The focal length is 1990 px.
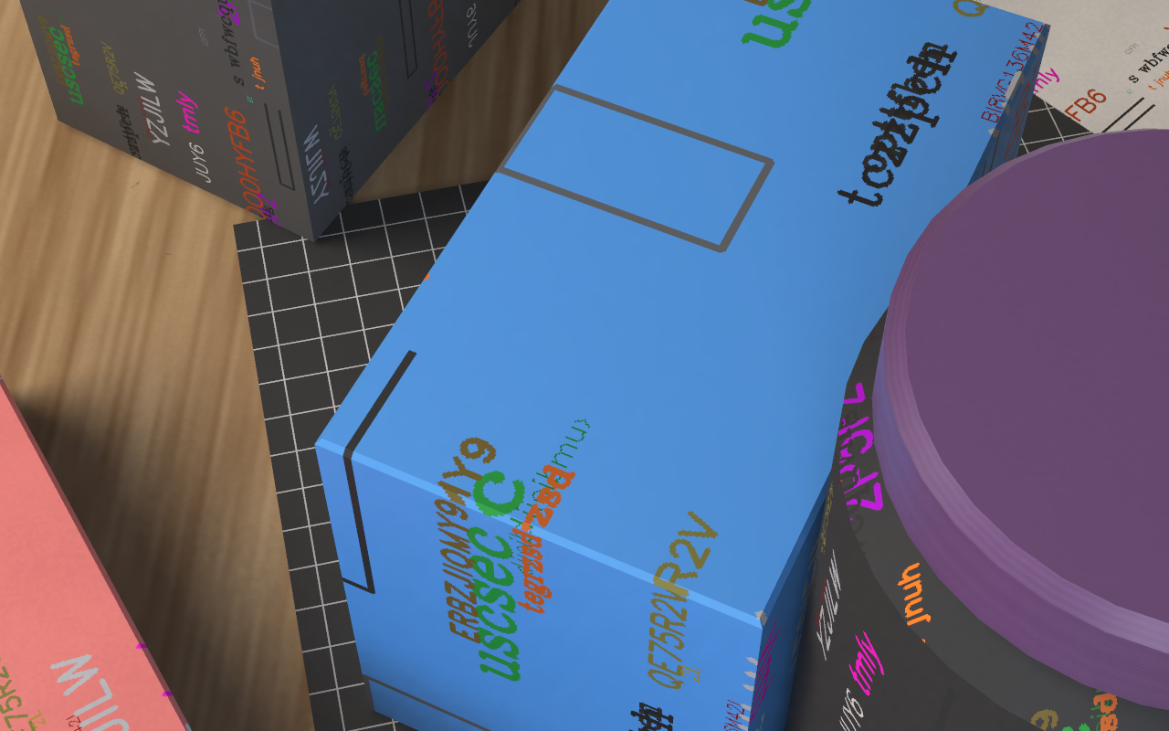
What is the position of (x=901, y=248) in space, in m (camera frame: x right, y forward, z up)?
(0.045, 0.280, 0.017)

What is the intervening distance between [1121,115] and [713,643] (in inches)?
7.67

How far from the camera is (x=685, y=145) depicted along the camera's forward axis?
29.2cm

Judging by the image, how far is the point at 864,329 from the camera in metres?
0.27

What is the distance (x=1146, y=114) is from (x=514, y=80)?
129mm

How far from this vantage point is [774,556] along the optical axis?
0.825ft

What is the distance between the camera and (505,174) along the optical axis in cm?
28.9

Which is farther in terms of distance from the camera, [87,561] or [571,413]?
[87,561]

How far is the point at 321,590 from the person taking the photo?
340 mm

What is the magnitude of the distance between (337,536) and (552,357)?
1.63 inches

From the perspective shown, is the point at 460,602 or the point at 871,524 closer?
the point at 871,524

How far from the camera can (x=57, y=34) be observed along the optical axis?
14.86 inches

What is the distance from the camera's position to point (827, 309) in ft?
0.90

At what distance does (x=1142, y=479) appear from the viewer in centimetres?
19.8

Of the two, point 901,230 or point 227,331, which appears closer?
point 901,230

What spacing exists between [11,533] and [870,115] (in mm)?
144

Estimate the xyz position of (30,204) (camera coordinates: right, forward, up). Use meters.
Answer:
(-0.109, 0.392, 0.032)

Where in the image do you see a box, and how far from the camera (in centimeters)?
(653, 362), 26.9 centimeters
